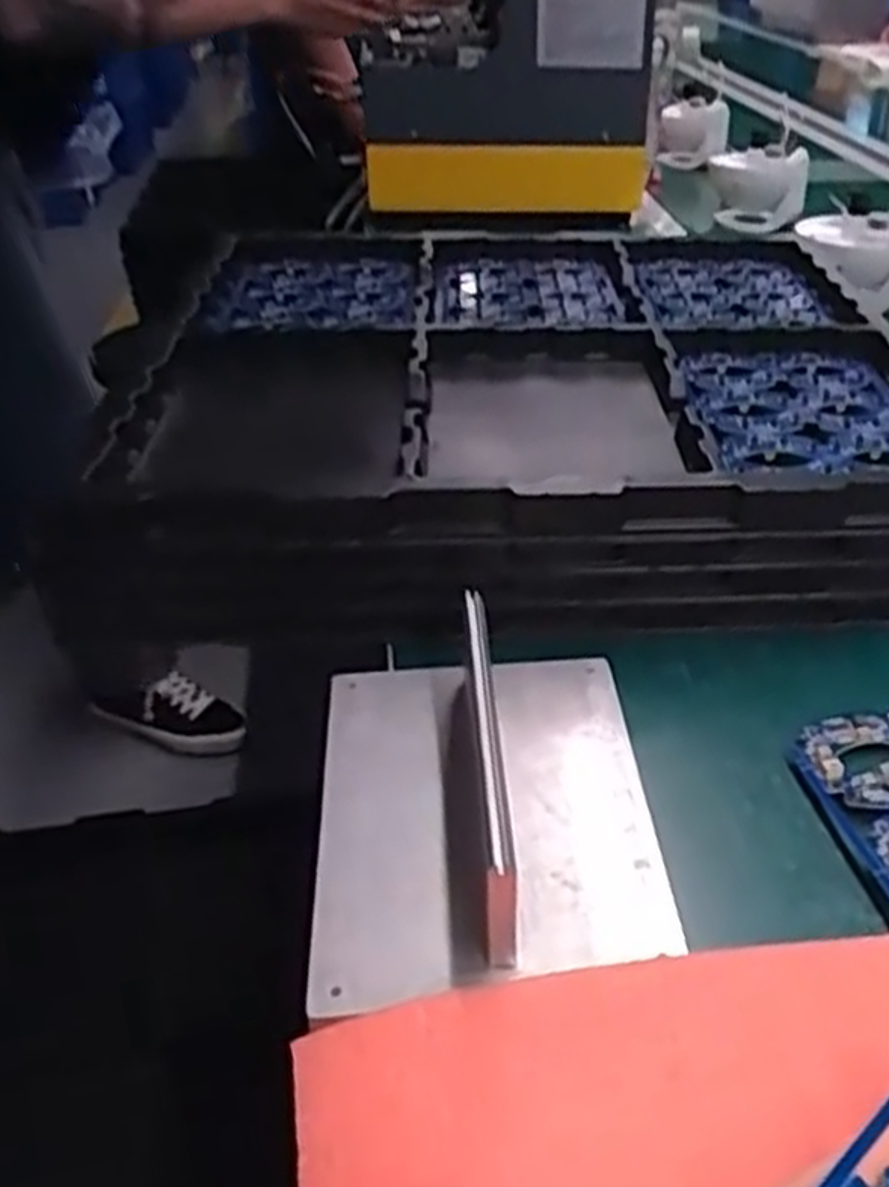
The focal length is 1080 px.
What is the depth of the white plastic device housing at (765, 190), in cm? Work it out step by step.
Opposite edges: (708, 174), (808, 174)
Actual size: about 12.5 cm
Apparent size = 808 - 708 = 100 px
Depth = focal length * actual size / apparent size = 1080 * 12.5 / 100 = 135.0 cm
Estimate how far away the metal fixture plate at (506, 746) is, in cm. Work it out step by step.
Opposite edges: (473, 594), (473, 984)
Actual size: about 16.9 cm
Apparent size = 984 - 594 = 390 px
Depth = focal length * actual size / apparent size = 1080 * 16.9 / 390 = 46.8 cm
